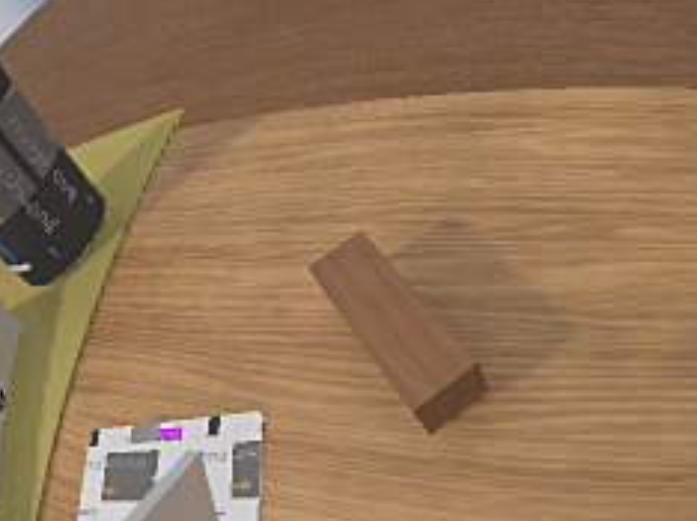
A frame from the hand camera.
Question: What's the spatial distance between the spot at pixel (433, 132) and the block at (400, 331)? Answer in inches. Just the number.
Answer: 4.5

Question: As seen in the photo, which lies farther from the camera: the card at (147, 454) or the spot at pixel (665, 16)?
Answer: spot at pixel (665, 16)

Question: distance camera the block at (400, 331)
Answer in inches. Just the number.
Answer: 6.5

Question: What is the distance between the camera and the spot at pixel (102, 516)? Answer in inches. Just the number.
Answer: 7.4

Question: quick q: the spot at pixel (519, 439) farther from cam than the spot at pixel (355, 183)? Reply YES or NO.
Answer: NO

